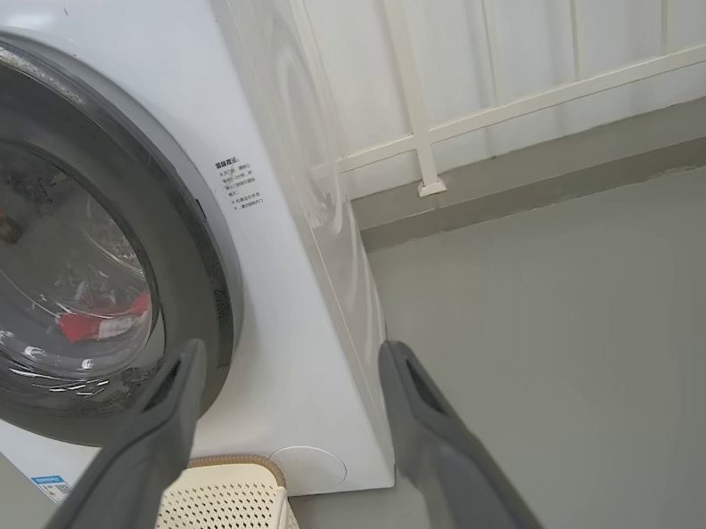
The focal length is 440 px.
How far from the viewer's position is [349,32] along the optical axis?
4.247 ft

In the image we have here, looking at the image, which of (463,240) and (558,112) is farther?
(558,112)

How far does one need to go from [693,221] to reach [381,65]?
0.840 m

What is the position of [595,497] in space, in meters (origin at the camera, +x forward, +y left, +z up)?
(0.552, -0.297, -0.287)

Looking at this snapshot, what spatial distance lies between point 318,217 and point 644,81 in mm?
1258

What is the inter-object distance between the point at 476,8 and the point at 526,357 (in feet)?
3.079

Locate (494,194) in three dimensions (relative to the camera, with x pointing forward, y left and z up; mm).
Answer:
(1249, -362, 178)

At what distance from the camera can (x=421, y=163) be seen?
53.81 inches

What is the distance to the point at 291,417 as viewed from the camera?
20.98 inches

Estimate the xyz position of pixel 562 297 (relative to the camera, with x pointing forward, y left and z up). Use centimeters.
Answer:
(90.9, -39.7, -6.6)

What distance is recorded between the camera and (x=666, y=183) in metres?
1.174

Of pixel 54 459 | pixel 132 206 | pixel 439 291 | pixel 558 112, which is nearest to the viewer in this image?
pixel 132 206

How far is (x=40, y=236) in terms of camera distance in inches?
19.58

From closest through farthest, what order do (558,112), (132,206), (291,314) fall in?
(132,206)
(291,314)
(558,112)

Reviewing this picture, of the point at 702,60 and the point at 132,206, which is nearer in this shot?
the point at 132,206

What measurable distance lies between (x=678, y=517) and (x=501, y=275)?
587 mm

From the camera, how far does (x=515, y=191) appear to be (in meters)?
1.243

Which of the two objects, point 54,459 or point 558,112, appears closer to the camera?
point 54,459

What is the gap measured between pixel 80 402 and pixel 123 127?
1.236 feet

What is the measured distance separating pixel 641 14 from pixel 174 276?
1.349 metres

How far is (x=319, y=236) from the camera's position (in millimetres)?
508

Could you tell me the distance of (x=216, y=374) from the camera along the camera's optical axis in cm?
43.6

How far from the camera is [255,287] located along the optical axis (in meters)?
0.445
